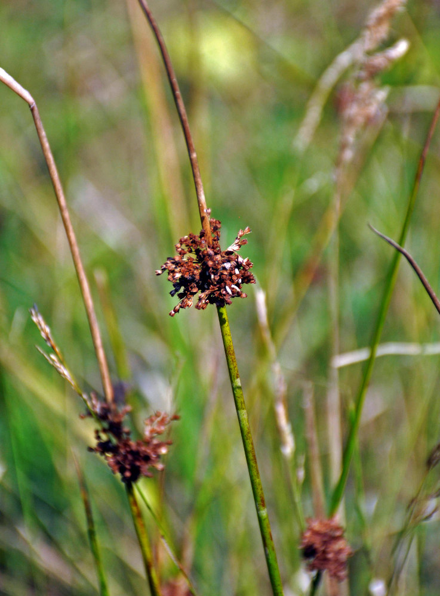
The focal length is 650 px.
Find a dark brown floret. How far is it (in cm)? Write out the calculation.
Pixel: (207, 270)
Endpoints: (172, 284), (248, 259)
Size in the image = sqrt((248 - 172)^2 + (284 - 259)^2) = 80 px
Real size: about 1.8 cm
Distance = focal length * real size / size in the image = 650 * 1.8 / 80 = 14.6 cm
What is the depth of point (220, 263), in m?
0.146
